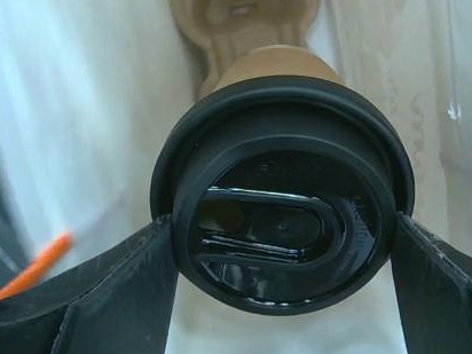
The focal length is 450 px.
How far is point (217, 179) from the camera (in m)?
0.126
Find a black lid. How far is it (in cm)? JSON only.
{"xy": [284, 175], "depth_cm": 13.1}
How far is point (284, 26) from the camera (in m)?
0.338
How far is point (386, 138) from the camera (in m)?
0.136
